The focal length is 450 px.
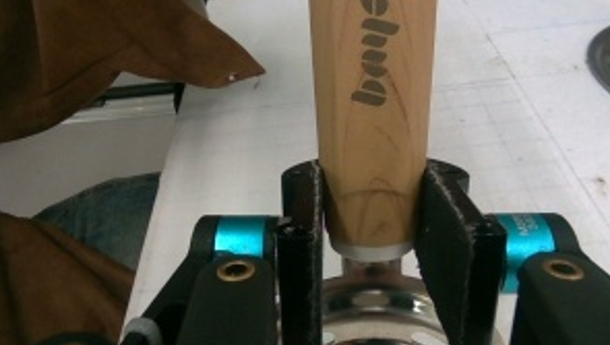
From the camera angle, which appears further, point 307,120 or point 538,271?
point 307,120

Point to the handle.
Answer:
(367, 58)

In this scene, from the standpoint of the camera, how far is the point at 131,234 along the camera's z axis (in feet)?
1.251

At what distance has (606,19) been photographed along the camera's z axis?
14.62 inches

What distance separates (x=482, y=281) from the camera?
0.071 metres

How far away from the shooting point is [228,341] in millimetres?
53

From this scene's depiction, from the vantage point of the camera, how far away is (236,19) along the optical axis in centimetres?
44.3

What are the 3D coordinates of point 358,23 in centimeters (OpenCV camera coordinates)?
(0.9, -2.6, 7.9)

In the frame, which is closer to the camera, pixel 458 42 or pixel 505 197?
pixel 505 197

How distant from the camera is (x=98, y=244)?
0.379 m

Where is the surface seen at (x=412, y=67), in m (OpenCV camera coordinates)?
(0.020, -0.019, 0.082)

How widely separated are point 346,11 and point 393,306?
0.188 ft

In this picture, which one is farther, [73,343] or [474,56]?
[474,56]

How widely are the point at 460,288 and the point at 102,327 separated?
30.4 centimetres

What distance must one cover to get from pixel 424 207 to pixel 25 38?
0.919 ft

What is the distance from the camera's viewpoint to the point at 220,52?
1.031 feet

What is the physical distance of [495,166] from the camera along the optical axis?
267mm

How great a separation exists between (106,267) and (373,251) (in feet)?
1.039
